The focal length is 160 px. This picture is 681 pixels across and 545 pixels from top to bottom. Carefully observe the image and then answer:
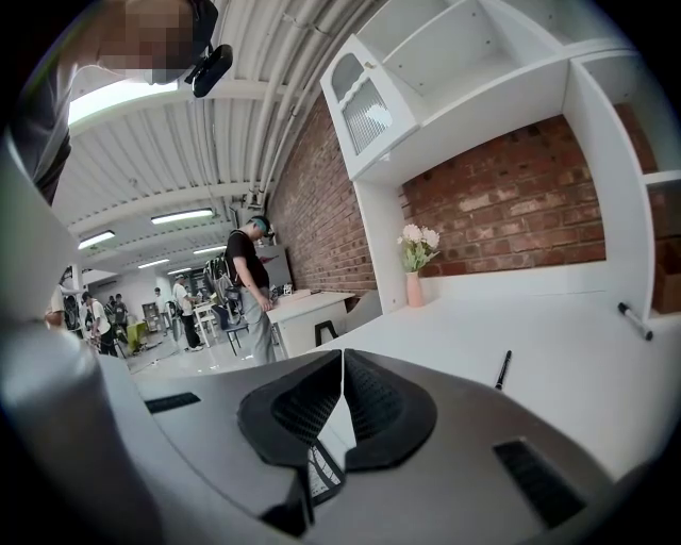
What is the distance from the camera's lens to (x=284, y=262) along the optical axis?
2451 mm

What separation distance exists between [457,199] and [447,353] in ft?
1.872

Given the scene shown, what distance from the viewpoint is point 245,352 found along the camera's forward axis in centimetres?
204.5

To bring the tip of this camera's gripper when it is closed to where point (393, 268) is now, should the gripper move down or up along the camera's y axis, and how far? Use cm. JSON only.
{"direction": "up", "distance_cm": 6.1}

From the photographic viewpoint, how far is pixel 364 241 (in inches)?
40.40

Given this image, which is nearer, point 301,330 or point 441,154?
point 441,154

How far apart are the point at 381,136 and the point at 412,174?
9.49 inches

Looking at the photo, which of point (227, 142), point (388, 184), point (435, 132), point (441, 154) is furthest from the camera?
point (227, 142)

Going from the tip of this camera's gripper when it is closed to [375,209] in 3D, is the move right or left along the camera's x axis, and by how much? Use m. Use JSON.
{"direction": "right", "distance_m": 0.131}

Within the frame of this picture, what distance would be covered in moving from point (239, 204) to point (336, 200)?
3094mm

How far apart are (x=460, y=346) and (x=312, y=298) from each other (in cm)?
122.5

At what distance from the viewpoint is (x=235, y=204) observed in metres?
3.056

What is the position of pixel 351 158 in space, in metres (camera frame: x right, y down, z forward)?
(0.034, -0.404, 0.506)

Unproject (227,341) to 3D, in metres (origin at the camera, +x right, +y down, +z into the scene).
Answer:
(-2.225, 1.362, 2.580)

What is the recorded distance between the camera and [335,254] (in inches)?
53.33

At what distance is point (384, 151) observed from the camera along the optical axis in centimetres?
39.4

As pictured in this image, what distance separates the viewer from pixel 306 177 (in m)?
1.504

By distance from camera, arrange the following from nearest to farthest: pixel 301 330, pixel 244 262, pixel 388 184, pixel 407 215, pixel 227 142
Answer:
1. pixel 388 184
2. pixel 407 215
3. pixel 301 330
4. pixel 244 262
5. pixel 227 142

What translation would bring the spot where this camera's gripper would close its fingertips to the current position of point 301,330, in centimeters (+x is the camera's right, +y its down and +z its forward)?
(-24.8, 32.3, 85.5)

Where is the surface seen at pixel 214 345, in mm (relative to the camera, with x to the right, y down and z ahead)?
(-2470, 1443, 2462)

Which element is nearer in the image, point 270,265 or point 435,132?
point 435,132

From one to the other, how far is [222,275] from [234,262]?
0.189 metres

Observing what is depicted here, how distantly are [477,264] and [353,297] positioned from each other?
0.883 m

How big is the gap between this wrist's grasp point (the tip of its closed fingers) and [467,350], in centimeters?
30.1

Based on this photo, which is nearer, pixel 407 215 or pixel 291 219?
pixel 407 215

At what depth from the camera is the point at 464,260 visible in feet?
1.814

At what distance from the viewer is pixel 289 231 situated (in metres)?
2.260
